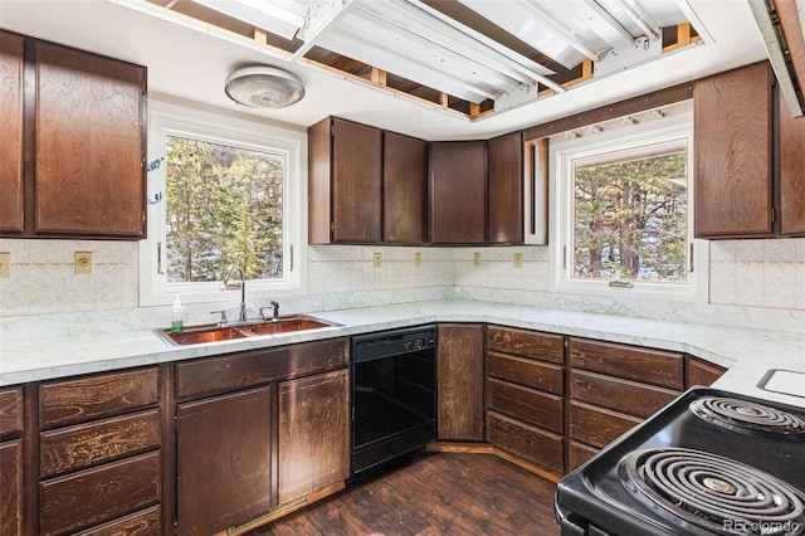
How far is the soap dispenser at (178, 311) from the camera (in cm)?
216.0
